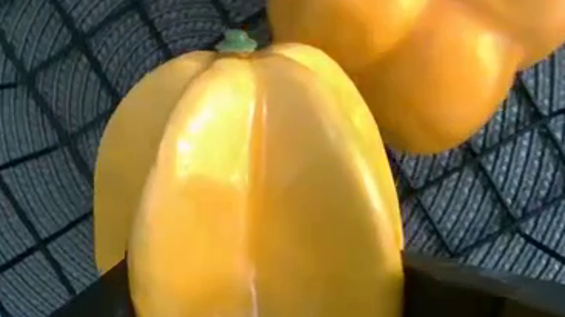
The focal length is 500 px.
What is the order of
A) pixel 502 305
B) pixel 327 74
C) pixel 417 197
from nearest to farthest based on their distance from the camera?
pixel 502 305, pixel 327 74, pixel 417 197

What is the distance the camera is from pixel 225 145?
8.0cm

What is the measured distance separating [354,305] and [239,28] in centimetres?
12.9

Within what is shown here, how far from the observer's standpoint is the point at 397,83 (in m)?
0.124

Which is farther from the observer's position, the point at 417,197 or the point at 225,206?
the point at 417,197

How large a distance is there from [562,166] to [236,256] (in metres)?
0.162

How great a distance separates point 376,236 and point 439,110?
53 mm

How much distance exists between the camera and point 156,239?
0.077 meters

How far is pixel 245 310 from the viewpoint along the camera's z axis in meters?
0.082

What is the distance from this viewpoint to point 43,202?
0.188 m

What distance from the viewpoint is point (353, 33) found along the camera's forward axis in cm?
12.0

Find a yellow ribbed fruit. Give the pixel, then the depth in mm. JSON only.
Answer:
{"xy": [244, 211], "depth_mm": 81}

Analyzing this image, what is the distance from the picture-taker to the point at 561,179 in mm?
200

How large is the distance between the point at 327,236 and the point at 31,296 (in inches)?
6.35

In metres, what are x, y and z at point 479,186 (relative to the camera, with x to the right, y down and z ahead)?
(0.072, 0.011, 0.198)

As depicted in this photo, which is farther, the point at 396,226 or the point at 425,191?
the point at 425,191

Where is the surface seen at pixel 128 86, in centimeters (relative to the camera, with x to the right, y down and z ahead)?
(-5.9, -2.8, 18.6)

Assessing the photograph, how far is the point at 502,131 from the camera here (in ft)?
0.647
